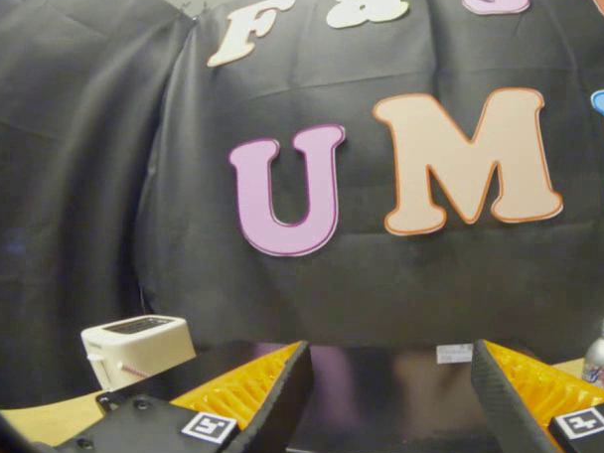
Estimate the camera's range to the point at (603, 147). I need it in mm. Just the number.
419
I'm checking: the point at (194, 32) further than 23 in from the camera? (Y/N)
Y.
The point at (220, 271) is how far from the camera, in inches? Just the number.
32.3
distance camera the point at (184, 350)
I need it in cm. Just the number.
63.5
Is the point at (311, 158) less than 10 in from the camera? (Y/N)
N.
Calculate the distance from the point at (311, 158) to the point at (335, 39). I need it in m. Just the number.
0.388
